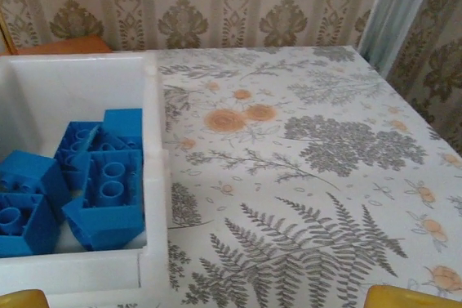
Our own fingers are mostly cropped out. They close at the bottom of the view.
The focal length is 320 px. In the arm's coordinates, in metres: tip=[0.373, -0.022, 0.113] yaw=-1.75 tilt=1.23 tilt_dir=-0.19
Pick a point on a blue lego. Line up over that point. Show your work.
Blue lego: at (15, 224)
Spot straight below the gripper: below the image
Error right in the image ≈ -0.105 m
Error up in the image ≈ 0.071 m
Image right, in the arm's axes = (cos(yaw), sin(yaw)) = (cos(-1.75), sin(-1.75)) = (-0.178, -0.984)
Image up, in the arm's axes = (-sin(yaw), cos(yaw)) = (0.984, -0.178)
Move = error right * image right + error up * image up = -0.105 * (-0.178, -0.984) + 0.071 * (0.984, -0.178) = (0.089, 0.091) m
New position = tip + move = (0.373, -0.022) + (0.089, 0.091) = (0.462, 0.069) m
Length of the move = sqrt(0.089^2 + 0.091^2) = 0.127 m
Lined up to begin with (within 0.02 m)? 0.127 >= 0.02, so no
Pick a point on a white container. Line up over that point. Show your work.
White container: at (22, 107)
Spot straight below the gripper: below the image
Error right in the image ≈ -0.140 m
Error up in the image ≈ 0.181 m
Image right, in the arm's axes = (cos(yaw), sin(yaw)) = (cos(-1.75), sin(-1.75)) = (-0.178, -0.984)
Image up, in the arm's axes = (-sin(yaw), cos(yaw)) = (0.984, -0.178)
Move = error right * image right + error up * image up = -0.140 * (-0.178, -0.984) + 0.181 * (0.984, -0.178) = (0.203, 0.106) m
New position = tip + move = (0.373, -0.022) + (0.203, 0.106) = (0.576, 0.084) m
Length of the move = sqrt(0.203^2 + 0.106^2) = 0.229 m
Lined up to begin with (within 0.02 m)? 0.229 >= 0.02, so no
